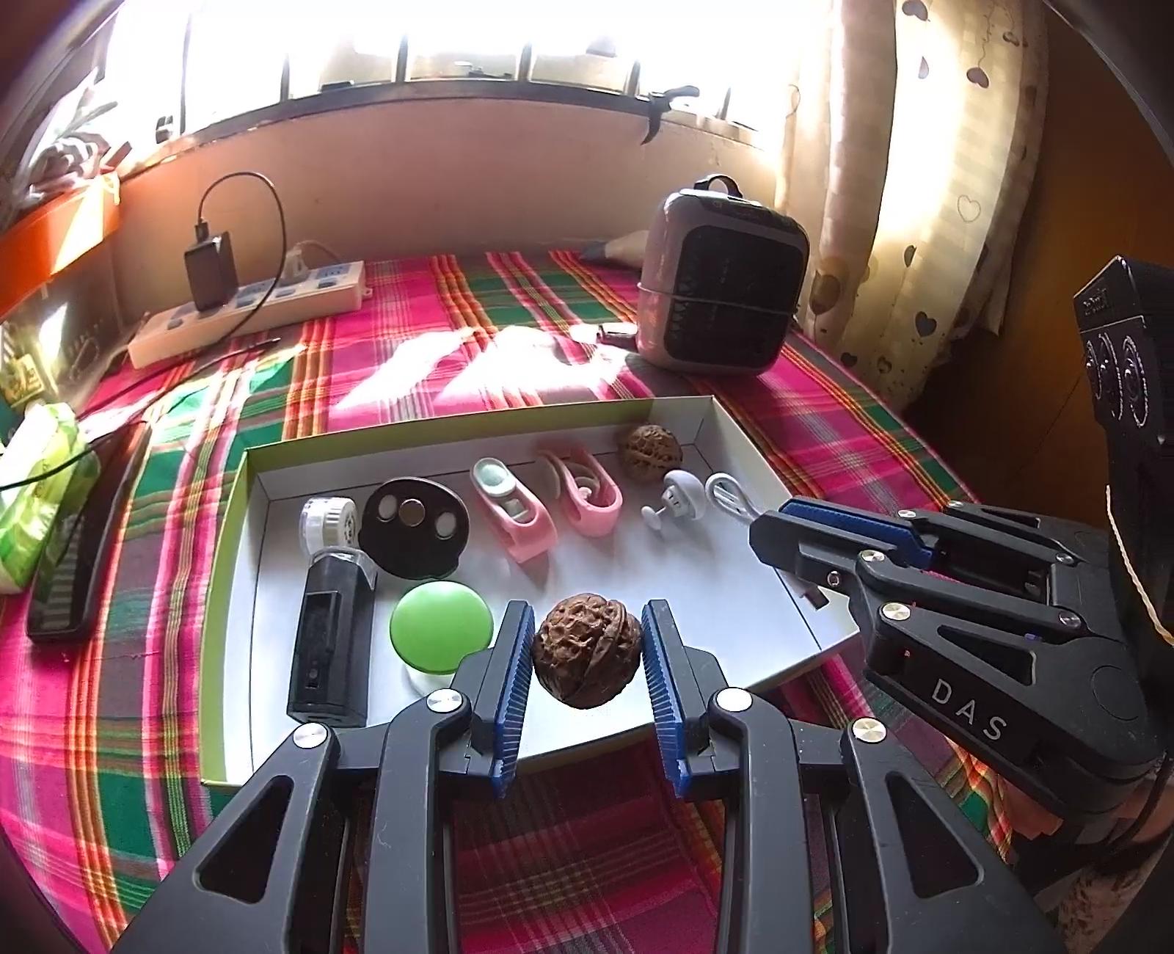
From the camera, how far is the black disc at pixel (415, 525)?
17.1 centimeters
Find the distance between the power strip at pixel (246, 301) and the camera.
29.3 centimeters
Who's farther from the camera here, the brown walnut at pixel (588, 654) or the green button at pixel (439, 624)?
the green button
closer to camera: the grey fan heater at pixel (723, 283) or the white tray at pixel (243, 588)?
the white tray
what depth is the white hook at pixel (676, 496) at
20.6 centimeters
